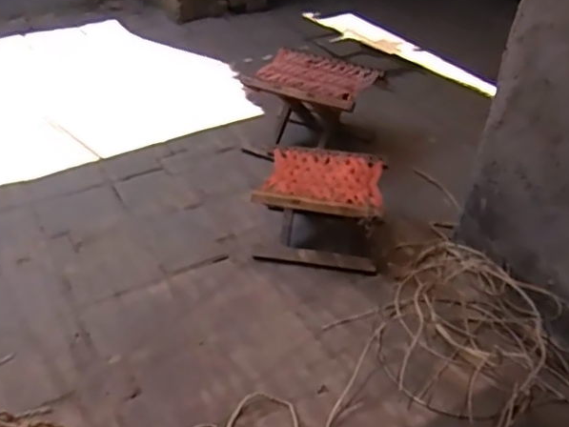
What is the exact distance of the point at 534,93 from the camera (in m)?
1.138

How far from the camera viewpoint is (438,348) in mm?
1218

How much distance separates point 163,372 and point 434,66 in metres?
1.770

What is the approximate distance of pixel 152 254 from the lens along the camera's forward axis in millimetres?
1382

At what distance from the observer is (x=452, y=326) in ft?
4.144

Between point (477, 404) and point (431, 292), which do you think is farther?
point (431, 292)

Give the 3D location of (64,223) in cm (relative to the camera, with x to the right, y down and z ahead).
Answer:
(-55.7, 2.5, 147.0)

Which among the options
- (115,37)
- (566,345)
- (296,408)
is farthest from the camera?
(115,37)

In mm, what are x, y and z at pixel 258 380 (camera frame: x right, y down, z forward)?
(-50, 320, 1134)

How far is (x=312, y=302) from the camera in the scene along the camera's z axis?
1.308 meters

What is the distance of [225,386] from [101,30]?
1.972 meters

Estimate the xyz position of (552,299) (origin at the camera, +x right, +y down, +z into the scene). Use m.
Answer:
(0.519, 0.168, 1.183)

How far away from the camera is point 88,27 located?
2.561 meters

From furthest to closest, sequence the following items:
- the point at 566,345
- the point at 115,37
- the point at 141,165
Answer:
1. the point at 115,37
2. the point at 141,165
3. the point at 566,345

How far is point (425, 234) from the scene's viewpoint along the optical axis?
4.955 ft

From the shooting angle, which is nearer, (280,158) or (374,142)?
(280,158)

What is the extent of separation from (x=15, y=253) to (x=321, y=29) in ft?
6.216

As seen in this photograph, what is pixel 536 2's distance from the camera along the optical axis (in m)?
1.063

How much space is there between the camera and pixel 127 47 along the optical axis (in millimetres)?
2405

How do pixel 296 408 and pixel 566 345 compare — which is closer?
pixel 296 408

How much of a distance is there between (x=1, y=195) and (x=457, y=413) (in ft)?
4.081

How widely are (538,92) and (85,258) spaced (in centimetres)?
102.5

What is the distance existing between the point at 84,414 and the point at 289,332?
435 millimetres
